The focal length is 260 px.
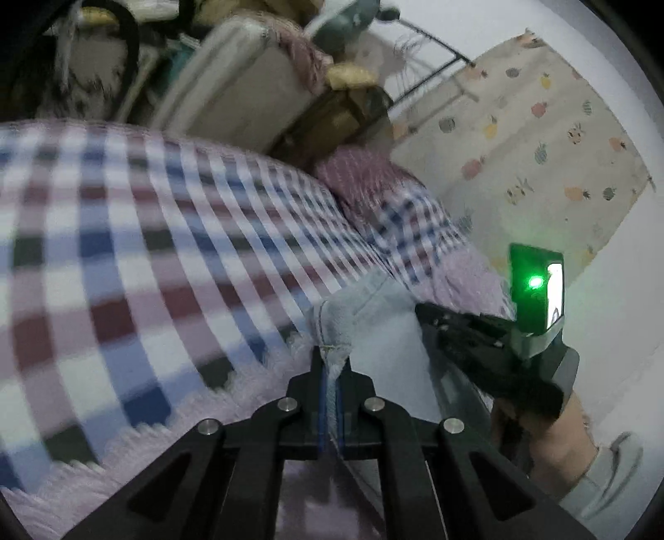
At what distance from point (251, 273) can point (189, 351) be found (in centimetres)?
11.1

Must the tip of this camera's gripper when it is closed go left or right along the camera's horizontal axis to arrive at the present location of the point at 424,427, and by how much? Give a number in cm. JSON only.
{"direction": "right", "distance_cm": 3.2}

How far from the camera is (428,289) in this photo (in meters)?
0.626

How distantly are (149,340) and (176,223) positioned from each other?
106mm

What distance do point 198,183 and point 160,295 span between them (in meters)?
0.166

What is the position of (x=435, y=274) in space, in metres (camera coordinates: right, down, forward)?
(0.284, -0.038, 0.633)

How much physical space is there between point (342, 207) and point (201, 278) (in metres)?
0.488

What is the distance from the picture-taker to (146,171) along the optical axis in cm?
16.9

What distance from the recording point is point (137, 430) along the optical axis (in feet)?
0.250

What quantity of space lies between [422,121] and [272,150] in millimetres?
746

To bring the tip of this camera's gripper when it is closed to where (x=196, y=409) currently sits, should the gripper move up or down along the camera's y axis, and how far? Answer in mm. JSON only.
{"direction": "down", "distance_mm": 26}

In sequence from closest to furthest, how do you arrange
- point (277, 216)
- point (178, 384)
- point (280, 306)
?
1. point (178, 384)
2. point (280, 306)
3. point (277, 216)

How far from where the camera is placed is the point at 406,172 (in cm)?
81.8

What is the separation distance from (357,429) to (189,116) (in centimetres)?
85.7

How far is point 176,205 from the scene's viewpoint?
0.606ft

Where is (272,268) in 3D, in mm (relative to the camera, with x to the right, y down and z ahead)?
(-56, -21, 257)

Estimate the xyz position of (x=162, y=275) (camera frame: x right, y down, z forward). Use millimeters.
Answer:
(-103, -8, 137)

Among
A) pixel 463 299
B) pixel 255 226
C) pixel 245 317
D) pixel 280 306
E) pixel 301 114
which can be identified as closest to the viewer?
pixel 245 317

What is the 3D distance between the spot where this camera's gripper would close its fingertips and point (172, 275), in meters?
0.109

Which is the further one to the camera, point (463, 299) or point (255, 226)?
point (463, 299)

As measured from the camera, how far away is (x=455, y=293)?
62.2 centimetres

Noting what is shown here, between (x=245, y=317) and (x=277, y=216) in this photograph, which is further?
(x=277, y=216)

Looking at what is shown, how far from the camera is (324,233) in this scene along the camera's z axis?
0.433 m

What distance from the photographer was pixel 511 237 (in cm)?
95.6

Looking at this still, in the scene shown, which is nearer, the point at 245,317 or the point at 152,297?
the point at 152,297

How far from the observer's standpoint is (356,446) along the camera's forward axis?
0.066 m

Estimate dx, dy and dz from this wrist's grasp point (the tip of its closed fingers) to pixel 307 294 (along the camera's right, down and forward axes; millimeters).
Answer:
(-21, -29, 149)
